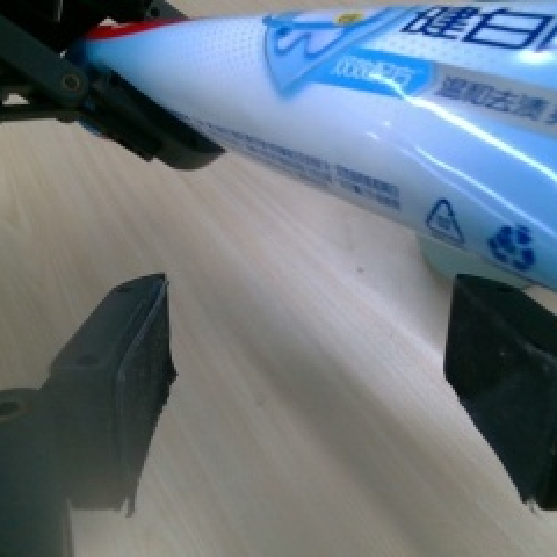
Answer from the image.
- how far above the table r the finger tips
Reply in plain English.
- The drop is 13.9 cm.
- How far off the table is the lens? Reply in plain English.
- The camera is at 23.8 cm.
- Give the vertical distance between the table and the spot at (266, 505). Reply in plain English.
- Its height is 0.0 cm.
